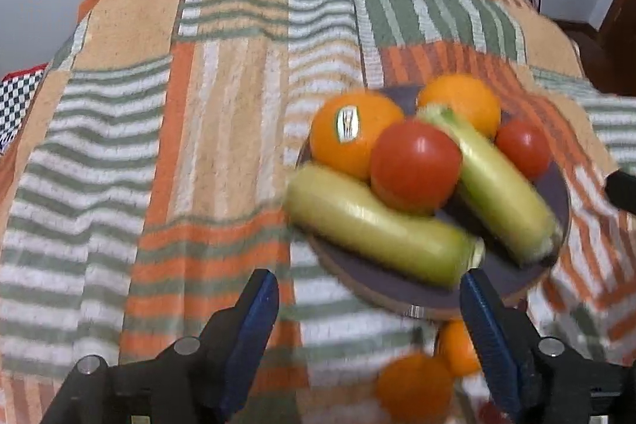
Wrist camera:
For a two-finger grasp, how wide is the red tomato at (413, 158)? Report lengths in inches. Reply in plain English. About 1.8 inches across.
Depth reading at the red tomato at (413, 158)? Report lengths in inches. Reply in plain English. About 6.7 inches from the camera.
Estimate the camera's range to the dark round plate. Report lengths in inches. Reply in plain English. 7.7 inches, roughly.
